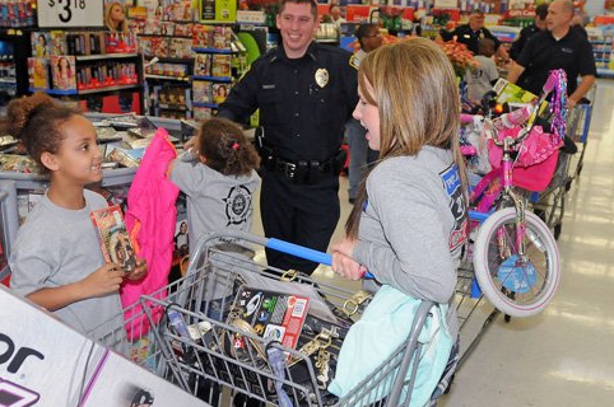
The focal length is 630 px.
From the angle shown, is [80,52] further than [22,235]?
Yes

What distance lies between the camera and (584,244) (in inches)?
211

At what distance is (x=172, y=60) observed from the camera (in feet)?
30.3

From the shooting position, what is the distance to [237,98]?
337 centimetres

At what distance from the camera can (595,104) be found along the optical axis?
47.4 ft

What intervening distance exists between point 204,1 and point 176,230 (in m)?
6.72

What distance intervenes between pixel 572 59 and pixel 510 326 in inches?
118

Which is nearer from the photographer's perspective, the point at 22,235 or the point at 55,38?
the point at 22,235

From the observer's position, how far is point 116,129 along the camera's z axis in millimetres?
3368

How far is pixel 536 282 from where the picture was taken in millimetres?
3338

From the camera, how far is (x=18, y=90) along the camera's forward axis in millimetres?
6338

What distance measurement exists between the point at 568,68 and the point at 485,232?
3.61m

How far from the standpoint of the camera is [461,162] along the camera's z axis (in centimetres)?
163

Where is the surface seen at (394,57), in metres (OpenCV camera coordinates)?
(0.21, -0.34, 1.50)

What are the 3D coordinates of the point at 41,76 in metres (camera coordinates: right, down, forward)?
(-2.61, -1.25, 6.16)

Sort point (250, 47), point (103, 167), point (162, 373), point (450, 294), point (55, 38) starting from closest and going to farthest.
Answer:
point (450, 294) → point (162, 373) → point (103, 167) → point (55, 38) → point (250, 47)

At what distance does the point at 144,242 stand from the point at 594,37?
2320 centimetres

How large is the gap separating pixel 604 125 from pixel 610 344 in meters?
8.91

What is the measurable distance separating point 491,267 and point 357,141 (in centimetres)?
310

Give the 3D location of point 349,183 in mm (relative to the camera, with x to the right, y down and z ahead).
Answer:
(410, -190, 6098)

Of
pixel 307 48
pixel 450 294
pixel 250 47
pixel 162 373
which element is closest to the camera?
pixel 450 294

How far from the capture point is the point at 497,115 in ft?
13.4

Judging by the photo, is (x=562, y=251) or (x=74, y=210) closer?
(x=74, y=210)
